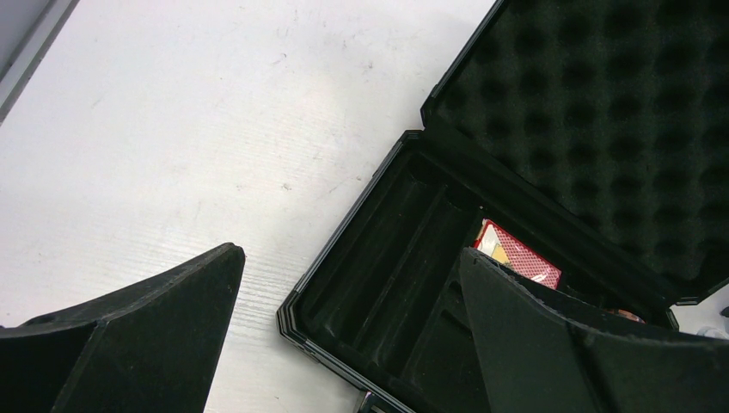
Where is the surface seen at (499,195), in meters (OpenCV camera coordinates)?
(0.130, -0.015, 0.349)

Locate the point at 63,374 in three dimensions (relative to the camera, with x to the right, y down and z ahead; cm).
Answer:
(-5.0, 2.7, 6.2)

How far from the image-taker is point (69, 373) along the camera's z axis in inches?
2.48

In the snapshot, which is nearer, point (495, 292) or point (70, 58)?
point (495, 292)

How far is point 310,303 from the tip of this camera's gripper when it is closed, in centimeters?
14.1

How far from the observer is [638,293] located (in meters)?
0.352

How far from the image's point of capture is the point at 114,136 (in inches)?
12.31

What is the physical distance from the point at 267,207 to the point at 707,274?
41.1 cm

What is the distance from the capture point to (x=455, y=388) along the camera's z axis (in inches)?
12.09

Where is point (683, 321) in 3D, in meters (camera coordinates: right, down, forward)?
(0.362, 0.123, 0.413)

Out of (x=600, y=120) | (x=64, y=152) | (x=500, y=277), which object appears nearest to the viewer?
(x=500, y=277)

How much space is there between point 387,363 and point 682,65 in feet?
1.086

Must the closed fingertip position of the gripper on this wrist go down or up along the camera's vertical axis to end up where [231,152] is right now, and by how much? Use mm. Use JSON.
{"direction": "up", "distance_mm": 70}

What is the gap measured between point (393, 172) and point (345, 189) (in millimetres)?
53

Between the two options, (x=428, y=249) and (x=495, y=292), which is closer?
(x=495, y=292)

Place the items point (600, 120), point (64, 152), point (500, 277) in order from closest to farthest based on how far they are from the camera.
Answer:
point (500, 277)
point (64, 152)
point (600, 120)

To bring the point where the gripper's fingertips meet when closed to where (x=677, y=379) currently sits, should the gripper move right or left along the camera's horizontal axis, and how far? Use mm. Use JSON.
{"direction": "right", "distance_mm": 47}

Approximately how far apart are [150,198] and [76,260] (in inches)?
2.66

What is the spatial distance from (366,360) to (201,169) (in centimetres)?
21.2

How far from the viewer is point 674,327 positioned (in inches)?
13.67

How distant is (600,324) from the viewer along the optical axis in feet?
0.235

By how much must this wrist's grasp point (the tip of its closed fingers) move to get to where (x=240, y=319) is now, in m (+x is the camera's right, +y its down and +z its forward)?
(-0.090, 0.067, 0.138)

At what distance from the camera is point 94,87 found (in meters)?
0.323

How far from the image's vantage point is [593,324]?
0.072 metres

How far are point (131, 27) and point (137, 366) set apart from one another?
388 mm

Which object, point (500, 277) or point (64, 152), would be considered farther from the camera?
point (64, 152)

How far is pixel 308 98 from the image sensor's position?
38.2 cm
